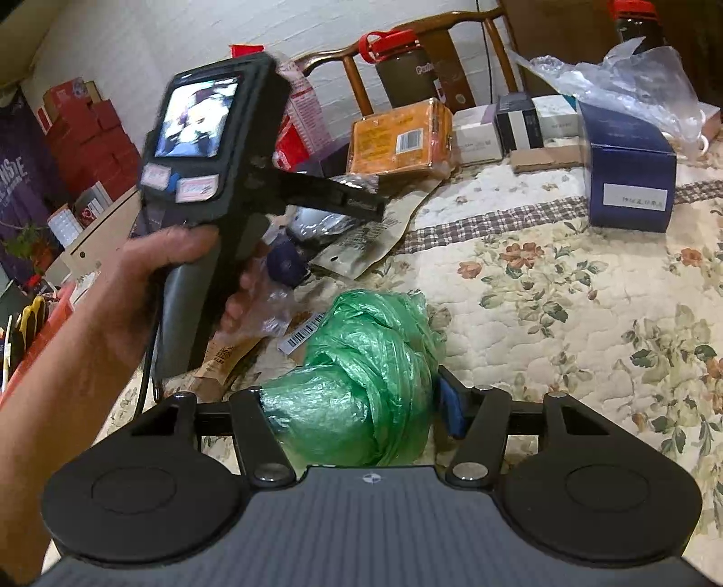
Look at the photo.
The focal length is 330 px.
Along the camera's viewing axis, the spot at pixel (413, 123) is 30cm out.
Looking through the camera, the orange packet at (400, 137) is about 31cm away.
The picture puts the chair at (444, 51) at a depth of 86cm.
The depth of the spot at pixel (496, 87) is 105cm.
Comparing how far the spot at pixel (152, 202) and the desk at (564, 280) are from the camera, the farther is the desk at (564, 280).
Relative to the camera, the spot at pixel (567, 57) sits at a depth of 74cm.
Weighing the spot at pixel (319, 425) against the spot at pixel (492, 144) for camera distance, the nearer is the spot at pixel (319, 425).
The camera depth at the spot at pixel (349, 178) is 31cm.
